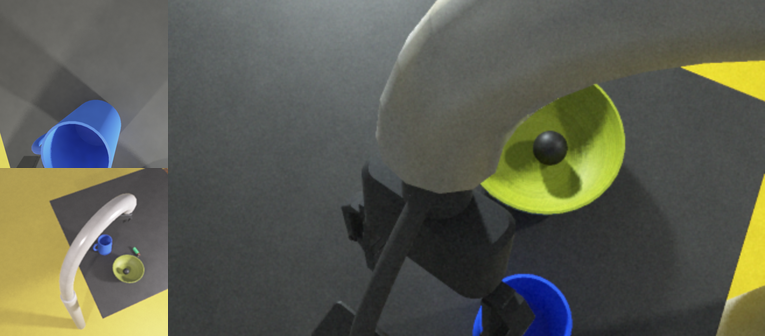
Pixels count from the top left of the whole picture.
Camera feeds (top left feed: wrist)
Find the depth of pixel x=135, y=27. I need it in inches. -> 10.5in.
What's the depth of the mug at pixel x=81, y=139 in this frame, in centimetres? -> 31.2cm.
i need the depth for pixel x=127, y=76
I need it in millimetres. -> 279mm.
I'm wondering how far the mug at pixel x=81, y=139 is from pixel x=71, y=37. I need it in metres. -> 0.178m.
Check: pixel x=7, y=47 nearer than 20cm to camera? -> No.
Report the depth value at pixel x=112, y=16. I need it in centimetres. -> 27.5cm.
